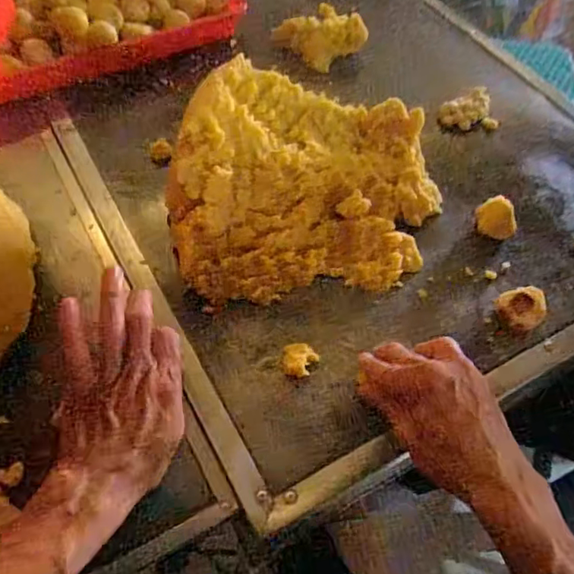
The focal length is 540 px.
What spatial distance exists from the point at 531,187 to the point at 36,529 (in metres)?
0.607

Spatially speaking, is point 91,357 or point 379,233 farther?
point 379,233

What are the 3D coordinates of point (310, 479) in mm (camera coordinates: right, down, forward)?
(18, 150, 419)

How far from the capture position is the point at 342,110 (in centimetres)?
55.9

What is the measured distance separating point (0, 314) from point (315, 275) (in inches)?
10.96

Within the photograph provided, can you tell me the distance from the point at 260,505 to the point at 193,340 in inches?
5.95

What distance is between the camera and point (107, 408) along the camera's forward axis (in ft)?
1.251

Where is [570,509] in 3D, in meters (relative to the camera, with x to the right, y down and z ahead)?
(0.535, 0.420, 1.018)

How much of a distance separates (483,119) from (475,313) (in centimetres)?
28.9

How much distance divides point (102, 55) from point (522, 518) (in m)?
0.641

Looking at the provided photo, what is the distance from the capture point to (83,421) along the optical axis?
1.218 feet

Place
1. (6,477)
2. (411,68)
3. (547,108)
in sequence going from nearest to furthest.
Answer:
1. (6,477)
2. (547,108)
3. (411,68)

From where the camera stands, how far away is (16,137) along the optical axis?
2.039 feet

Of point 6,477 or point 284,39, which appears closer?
point 6,477

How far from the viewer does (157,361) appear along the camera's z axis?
16.12 inches

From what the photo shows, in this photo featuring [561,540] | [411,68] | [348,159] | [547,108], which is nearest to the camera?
[561,540]

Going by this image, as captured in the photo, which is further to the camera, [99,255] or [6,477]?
[99,255]

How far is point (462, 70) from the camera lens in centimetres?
76.8

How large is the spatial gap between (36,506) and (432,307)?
37.0 centimetres

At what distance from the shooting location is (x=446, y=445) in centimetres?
37.6

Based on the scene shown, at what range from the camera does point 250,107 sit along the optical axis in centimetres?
51.0

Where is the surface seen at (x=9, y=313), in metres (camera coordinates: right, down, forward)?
(-0.235, 0.022, 0.456)

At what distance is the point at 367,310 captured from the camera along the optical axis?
0.513m
